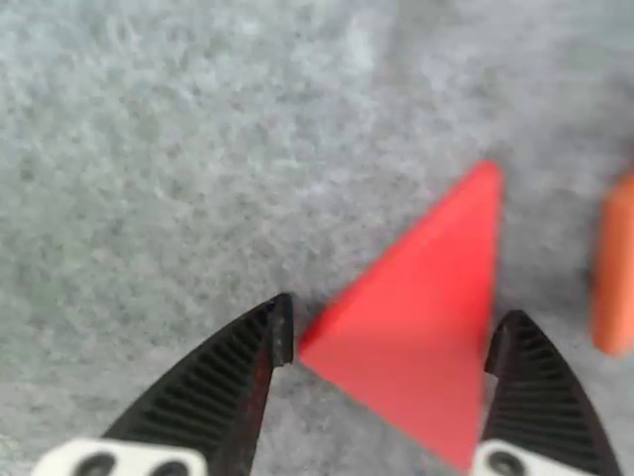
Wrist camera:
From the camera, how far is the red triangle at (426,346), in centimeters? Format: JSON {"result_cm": 11.8}
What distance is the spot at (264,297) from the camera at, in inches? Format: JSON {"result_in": 4.8}
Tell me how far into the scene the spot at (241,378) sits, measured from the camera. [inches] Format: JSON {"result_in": 3.7}
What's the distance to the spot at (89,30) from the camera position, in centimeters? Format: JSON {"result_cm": 9.3}
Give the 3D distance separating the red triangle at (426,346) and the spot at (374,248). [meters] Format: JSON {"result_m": 0.029}
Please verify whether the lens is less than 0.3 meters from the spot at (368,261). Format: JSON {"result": true}
